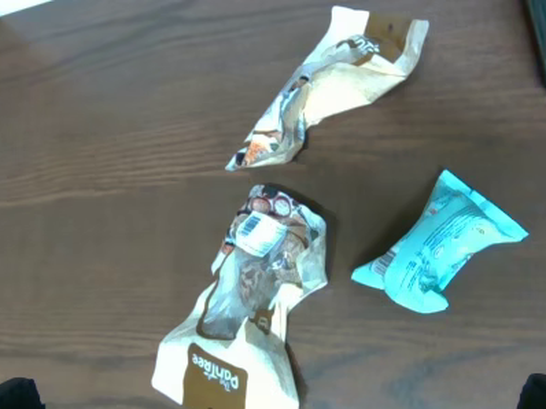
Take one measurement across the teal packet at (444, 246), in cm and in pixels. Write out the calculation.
Real size ≈ 11.4 cm
Endpoints: (396, 301), (487, 200)
Apparent size = √((487 − 396)² + (301 − 200)²) = 136 px
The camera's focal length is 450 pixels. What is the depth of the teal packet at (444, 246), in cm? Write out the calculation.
Depth = focal length × real size / apparent size = 450 × 11.4 / 136 = 37.7 cm
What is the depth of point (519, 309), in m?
0.36
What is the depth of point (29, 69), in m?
0.65
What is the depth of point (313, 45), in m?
0.50
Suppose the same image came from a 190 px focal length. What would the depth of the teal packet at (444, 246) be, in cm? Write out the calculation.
Depth = focal length × real size / apparent size = 190 × 11.4 / 136 = 15.9 cm
